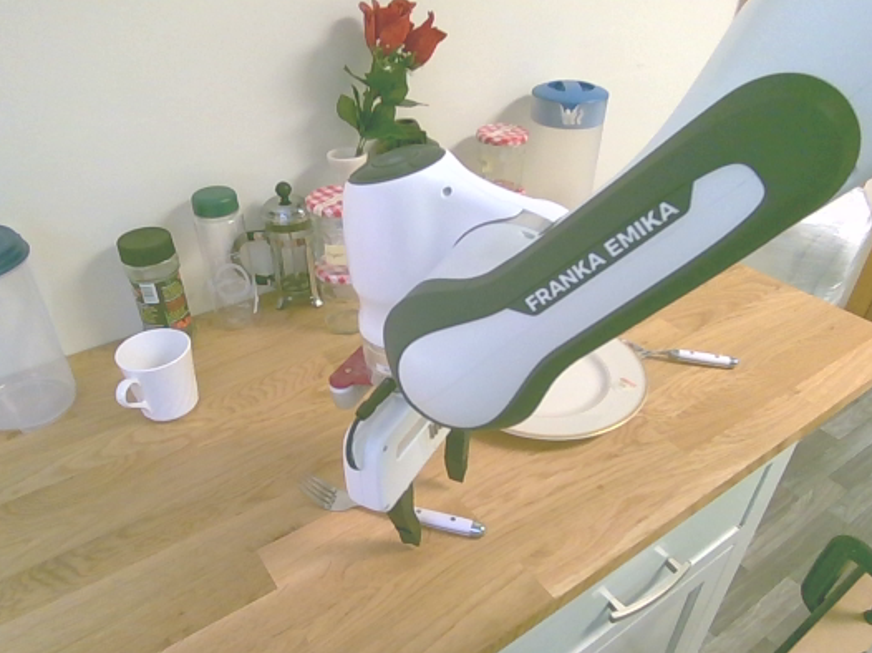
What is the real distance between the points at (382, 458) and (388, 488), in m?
0.034
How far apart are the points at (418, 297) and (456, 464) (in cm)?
32.8
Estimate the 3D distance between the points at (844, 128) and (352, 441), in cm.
33.9
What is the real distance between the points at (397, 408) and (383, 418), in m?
0.015
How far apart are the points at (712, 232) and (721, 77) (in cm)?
6.4
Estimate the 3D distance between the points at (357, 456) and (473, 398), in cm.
15.7
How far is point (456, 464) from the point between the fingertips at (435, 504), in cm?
4.5
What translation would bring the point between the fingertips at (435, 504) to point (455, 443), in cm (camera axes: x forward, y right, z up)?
-0.5, 1.9, 6.1
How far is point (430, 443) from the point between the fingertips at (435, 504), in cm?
11.5
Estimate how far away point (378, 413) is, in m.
0.494
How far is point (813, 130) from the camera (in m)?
0.249
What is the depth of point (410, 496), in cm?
56.1
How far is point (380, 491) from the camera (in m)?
0.498
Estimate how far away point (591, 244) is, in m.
0.297
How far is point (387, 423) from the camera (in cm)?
49.0
